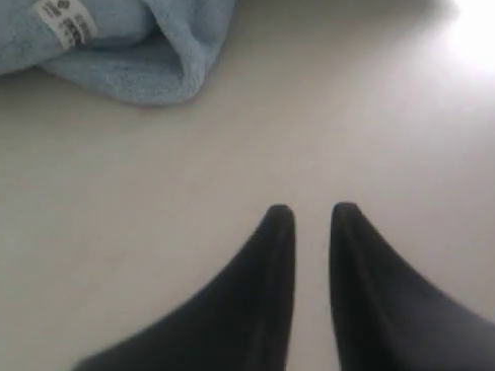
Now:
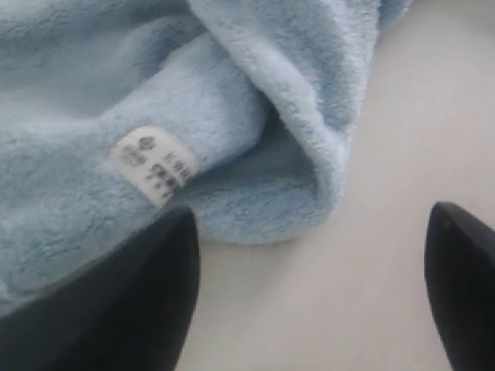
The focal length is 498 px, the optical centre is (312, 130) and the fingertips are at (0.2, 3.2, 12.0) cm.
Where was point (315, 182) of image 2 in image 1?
[181, 69]
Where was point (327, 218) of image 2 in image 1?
[187, 96]
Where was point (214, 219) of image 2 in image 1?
[102, 74]
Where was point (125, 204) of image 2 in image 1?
[40, 37]
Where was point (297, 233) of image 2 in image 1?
[163, 101]
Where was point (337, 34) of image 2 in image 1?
out of view
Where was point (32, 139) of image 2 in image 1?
out of view
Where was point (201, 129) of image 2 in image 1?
[103, 9]
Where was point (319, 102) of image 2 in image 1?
[189, 19]
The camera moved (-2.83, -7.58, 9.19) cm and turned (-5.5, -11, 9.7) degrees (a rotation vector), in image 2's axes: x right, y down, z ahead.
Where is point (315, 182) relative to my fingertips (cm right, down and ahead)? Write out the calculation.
Match in image 1: (181, 69)
Lens distortion: small
With the camera's turn undone = (181, 69) rotated by (5.5, 11, -9.7) degrees = (266, 37)
Disparity in y = 37 - 182 = -145 px
Pixels from centre = 37 - 130 = -93 px
Depth = (focal length × move down - pixels from centre × move ahead) / disparity = (498 × (-7.58) - (-93) × 9.19) / (-145) = (-3774.84 - (-854.67)) / (-145) = -2920.17 / (-145) = 20.1 cm
Right of the camera = (x - centre x) × depth / focal length = (315 - 312) × 20.1 / 498 = 0.1 cm
Down from the camera = (y - centre y) × depth / focal length = (182 - 130) × 20.1 / 498 = 2.1 cm
Offset = (right, down, depth) - fingertips = (0.1, 2.1, 20.1) - (0.2, 3.2, 12.0) = (-0.1, -1.1, 8.1) cm
If I closed now, would that point be between the fingertips? no
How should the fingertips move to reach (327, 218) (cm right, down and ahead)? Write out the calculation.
Match in image 1: (187, 96)
Lens distortion: small
With the camera's turn undone = (187, 96) rotated by (5.5, 11, -9.7) degrees = (276, 63)
Disparity in y = 63 - 218 = -155 px
Pixels from centre = 63 - 130 = -67 px
Depth = (focal length × move down - pixels from centre × move ahead) / disparity = (498 × (-7.58) - (-67) × 9.19) / (-155) = (-3774.84 - (-615.73)) / (-155) = -3159.11 / (-155) = 20.4 cm
Right of the camera = (x - centre x) × depth / focal length = (327 - 312) × 20.4 / 498 = 0.6 cm
Down from the camera = (y - centre y) × depth / focal length = (218 - 130) × 20.4 / 498 = 3.6 cm
Offset = (right, down, depth) - fingertips = (0.6, 3.6, 20.4) - (0.2, 3.2, 12.0) = (0.4, 0.4, 8.4) cm
If I closed now, would that point be between the fingertips? no
